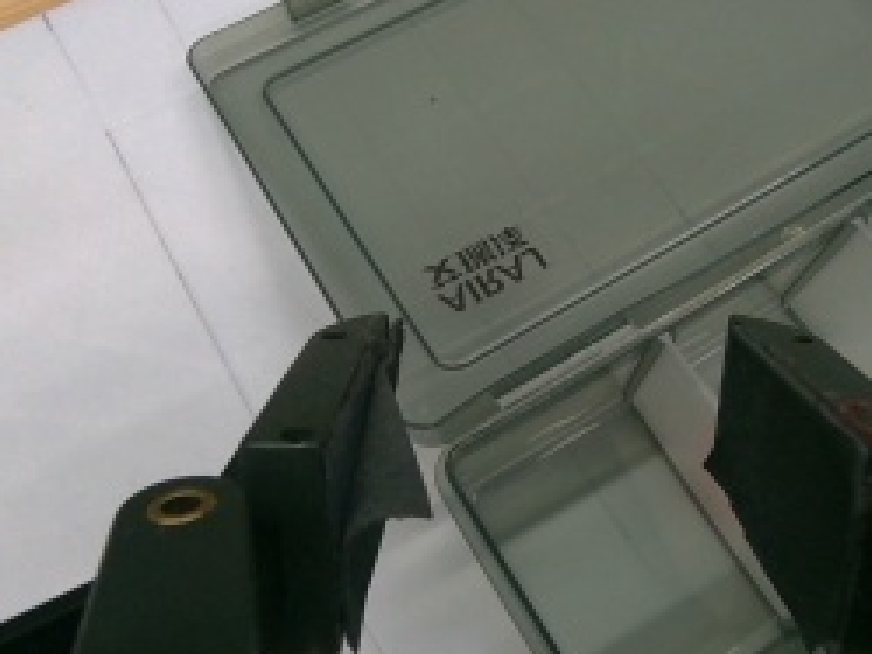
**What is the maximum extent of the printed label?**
0.9 inches

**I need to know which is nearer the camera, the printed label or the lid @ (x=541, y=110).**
The printed label

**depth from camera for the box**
8.3 inches

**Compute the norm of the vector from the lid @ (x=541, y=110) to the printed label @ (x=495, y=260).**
2.4 inches

